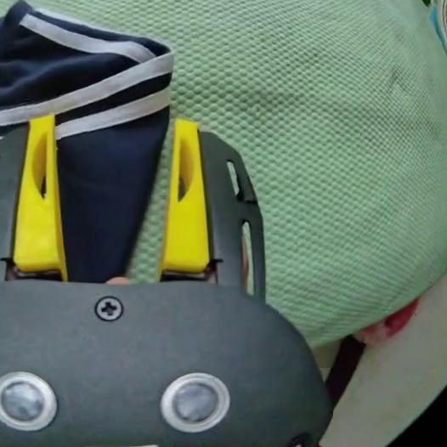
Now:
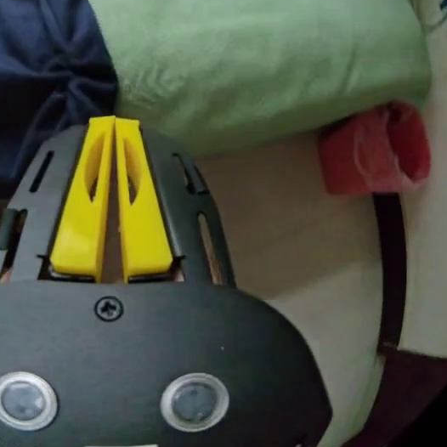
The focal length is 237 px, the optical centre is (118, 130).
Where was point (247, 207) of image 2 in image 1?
hidden
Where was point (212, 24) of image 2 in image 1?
[294, 263]
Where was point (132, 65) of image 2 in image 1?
hidden
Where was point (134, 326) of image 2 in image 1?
on the gripper
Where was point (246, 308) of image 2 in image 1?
on the gripper
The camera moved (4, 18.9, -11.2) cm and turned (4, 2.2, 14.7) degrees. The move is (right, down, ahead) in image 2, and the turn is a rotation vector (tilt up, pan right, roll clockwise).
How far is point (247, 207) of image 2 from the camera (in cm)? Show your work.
Match in image 1: hidden, so can't triangulate
Depth by eye: about 58.3 cm
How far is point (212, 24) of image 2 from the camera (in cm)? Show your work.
Match in image 1: (294, 263)
Lens distortion: too large to triangulate
Depth by eye: about 24.0 cm
